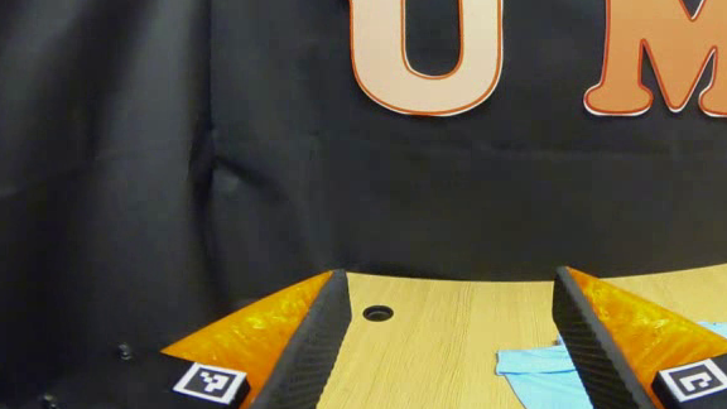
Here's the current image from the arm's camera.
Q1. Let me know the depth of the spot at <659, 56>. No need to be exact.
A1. Roughly 0.46 m.

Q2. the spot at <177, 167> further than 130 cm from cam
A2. No

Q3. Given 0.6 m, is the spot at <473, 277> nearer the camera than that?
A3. No

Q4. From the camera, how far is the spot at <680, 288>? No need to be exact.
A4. Somewhere near 0.59 m.

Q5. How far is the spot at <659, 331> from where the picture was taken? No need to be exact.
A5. Around 0.09 m.

